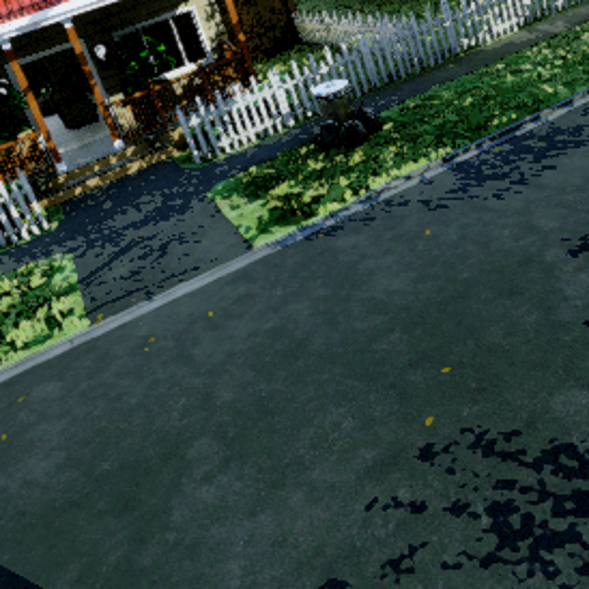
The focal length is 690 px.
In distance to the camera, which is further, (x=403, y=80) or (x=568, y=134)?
(x=403, y=80)

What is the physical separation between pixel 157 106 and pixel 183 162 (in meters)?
1.56

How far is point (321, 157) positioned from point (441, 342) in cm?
559

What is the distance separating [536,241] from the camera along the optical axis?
23.6 feet

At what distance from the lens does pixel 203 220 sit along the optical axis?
10.5 metres

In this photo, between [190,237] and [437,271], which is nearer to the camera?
[437,271]

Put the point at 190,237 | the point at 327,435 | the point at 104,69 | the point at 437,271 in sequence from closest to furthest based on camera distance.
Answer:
the point at 327,435 < the point at 437,271 < the point at 190,237 < the point at 104,69

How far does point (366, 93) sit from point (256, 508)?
9967 millimetres

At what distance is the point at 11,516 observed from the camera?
20.6 ft

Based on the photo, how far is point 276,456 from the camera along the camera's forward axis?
5826 mm

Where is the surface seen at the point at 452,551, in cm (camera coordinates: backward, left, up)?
(-464, -98, -152)

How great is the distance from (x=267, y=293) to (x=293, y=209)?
2.19 m

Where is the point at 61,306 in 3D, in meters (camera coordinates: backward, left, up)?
(-9.36, 3.09, -0.08)

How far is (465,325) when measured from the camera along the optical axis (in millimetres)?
6425

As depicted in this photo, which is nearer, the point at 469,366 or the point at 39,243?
the point at 469,366

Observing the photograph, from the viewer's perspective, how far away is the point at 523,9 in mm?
15276

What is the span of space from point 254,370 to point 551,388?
2742 mm

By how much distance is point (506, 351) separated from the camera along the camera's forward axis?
5.97 metres

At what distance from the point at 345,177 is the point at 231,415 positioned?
487cm

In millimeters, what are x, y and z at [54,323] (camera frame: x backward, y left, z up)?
(-9197, 3108, -293)

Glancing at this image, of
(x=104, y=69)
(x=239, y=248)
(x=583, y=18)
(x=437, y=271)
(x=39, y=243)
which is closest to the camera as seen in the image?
(x=437, y=271)

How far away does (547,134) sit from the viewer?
30.9ft

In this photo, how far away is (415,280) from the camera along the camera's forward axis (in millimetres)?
7327
